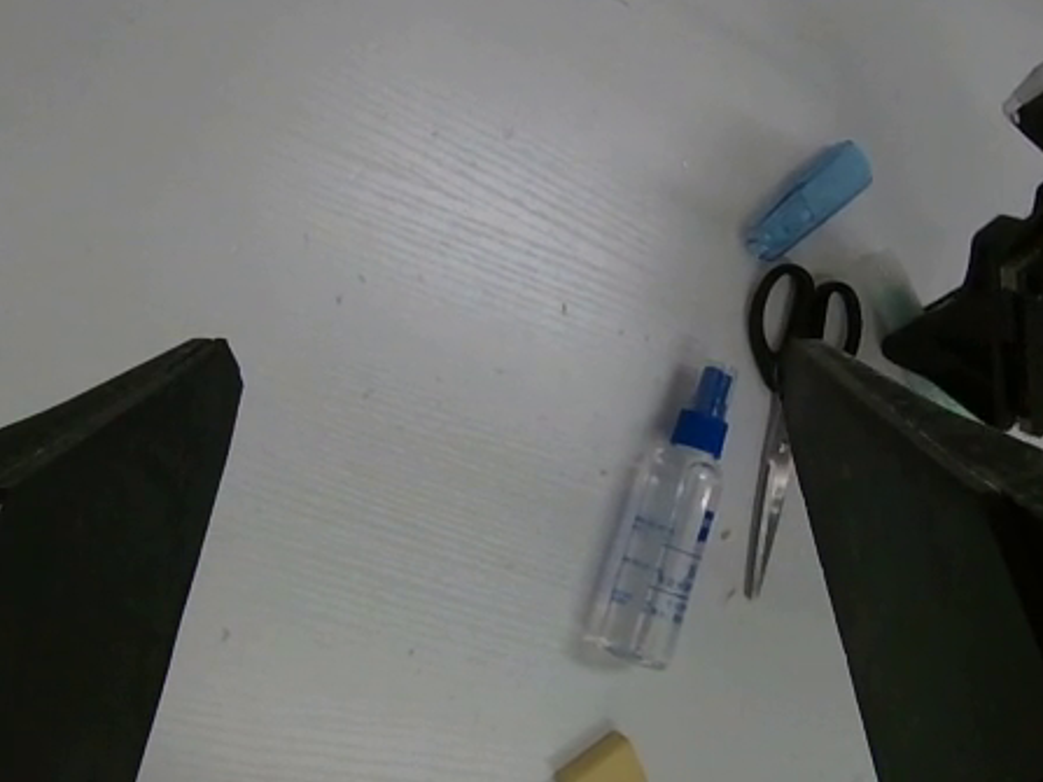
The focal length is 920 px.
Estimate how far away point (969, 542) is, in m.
0.09
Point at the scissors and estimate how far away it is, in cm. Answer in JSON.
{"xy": [808, 302], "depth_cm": 44.5}
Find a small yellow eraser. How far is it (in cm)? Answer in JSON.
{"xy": [600, 764], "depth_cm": 37.3}
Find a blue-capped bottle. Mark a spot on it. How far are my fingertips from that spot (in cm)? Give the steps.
Where the fingertips would meet: at (507, 358), depth ≈ 14.9 cm
Blue-capped bottle: at (654, 561), depth ≈ 37.8 cm
Forward = object depth - fingertip depth = 37.8 - 14.9 = 22.9 cm
Right of the fingertips ≈ 5.2 cm
Down from the fingertips ≈ 10.9 cm
Distance = sqrt(forward^2 + right^2 + down^2) = sqrt(22.9^2 + 5.2^2 + 10.9^2) = 25.9 cm
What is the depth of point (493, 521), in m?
0.37
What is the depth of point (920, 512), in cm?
9.7
